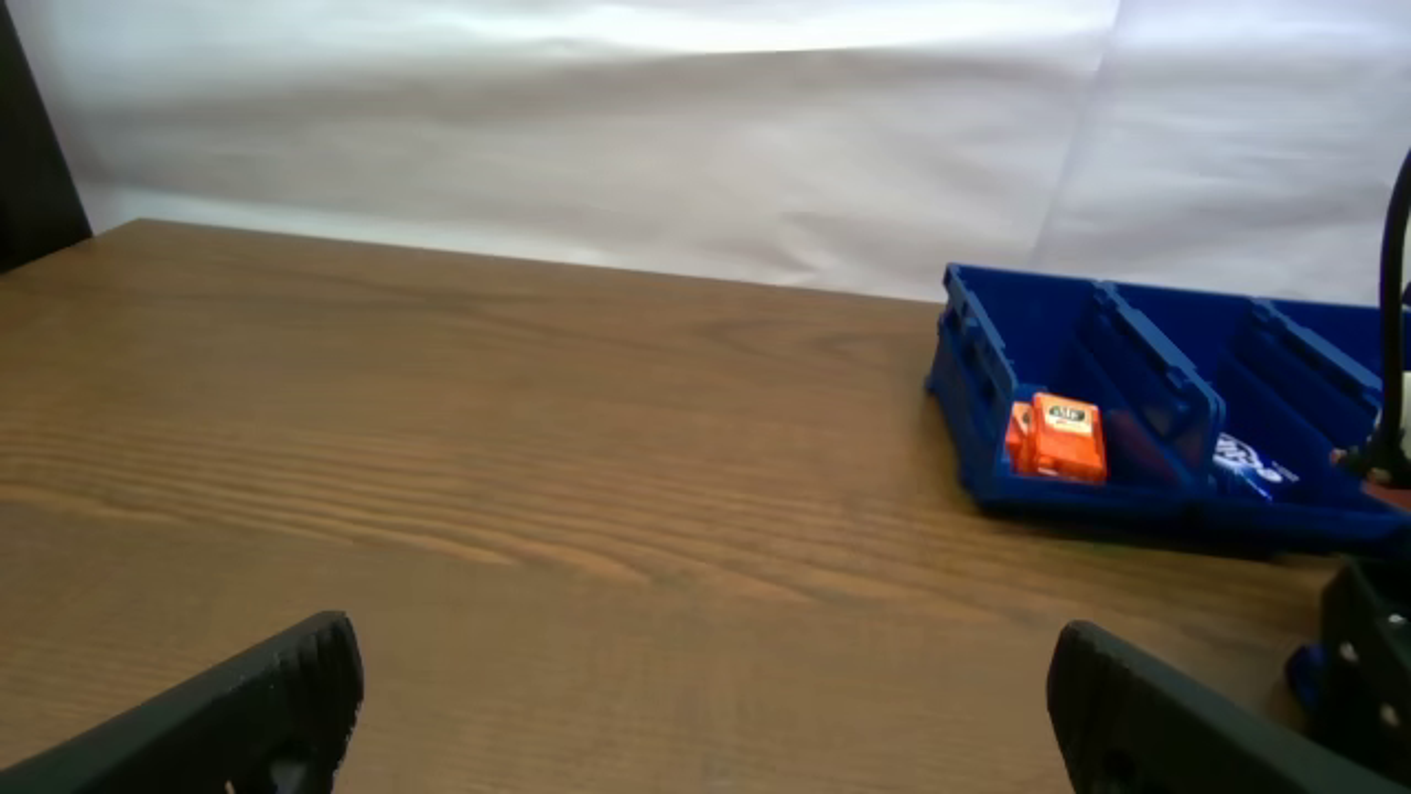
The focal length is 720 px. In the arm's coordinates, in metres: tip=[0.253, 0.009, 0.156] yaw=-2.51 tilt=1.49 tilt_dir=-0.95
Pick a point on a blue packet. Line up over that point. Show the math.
Blue packet: pixel (1251, 477)
Where the gripper would land: below the picture
Gap right in the picture ~ 0.302 m
Gap up in the picture ~ 0.262 m
Picture right, in the arm's axes = (cos(yaw), sin(yaw)) = (cos(-2.51), sin(-2.51)) = (-0.807, -0.590)
Picture up, in the arm's axes = (-sin(yaw), cos(yaw)) = (0.590, -0.807)
Move = gap right * picture right + gap up * picture up = 0.302 * (-0.807, -0.590) + 0.262 * (0.590, -0.807) = (-0.089, -0.390) m
Target = tip + move = (0.253, 0.009) + (-0.089, -0.390) = (0.164, -0.381) m
Distance to move = sqrt((-0.089)**2 + (-0.390)**2) = 0.400 m
Lined up to begin with (within 0.02 m)? 0.400 >= 0.02, so no
